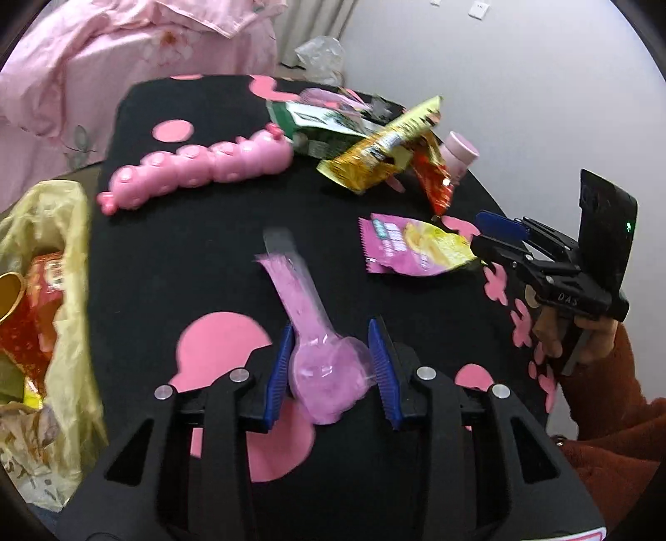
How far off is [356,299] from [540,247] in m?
0.20

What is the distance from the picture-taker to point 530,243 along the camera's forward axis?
20.4 cm

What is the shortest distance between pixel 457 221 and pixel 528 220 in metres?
0.09

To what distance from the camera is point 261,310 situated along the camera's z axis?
0.14m

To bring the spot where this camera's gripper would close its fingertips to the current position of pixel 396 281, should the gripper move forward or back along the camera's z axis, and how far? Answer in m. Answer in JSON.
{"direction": "forward", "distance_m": 0.055}

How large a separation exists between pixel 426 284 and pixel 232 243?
0.15 meters

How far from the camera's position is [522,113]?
1.688 feet

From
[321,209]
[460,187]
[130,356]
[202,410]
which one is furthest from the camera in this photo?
[460,187]

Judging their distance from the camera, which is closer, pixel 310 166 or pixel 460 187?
pixel 310 166

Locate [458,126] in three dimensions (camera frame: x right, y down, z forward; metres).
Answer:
(0.487, -0.530, 0.774)

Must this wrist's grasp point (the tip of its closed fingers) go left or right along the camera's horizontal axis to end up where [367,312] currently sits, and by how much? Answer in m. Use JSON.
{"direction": "right", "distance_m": 0.024}

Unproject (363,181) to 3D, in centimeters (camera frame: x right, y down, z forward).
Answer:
(2.8, -7.1, 20.5)

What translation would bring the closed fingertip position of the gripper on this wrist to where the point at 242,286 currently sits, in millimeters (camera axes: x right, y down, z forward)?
(-49, -24, 7)

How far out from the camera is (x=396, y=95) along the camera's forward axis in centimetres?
105.8

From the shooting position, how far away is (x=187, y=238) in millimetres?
138

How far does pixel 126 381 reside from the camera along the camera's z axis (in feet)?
0.28

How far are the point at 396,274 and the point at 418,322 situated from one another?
0.04 metres

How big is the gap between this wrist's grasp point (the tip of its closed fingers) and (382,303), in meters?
0.05

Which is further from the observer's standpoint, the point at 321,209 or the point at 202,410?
the point at 321,209

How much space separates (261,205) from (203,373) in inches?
4.61

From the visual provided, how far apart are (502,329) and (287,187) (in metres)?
0.24

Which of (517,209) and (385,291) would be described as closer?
(385,291)

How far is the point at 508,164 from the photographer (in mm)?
621

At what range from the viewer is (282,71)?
1569 millimetres

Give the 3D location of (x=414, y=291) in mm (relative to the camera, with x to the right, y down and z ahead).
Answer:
(64, 19, 187)

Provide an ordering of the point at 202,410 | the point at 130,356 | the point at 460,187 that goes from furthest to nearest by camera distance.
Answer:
the point at 460,187
the point at 130,356
the point at 202,410

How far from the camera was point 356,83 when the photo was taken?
1.36 m
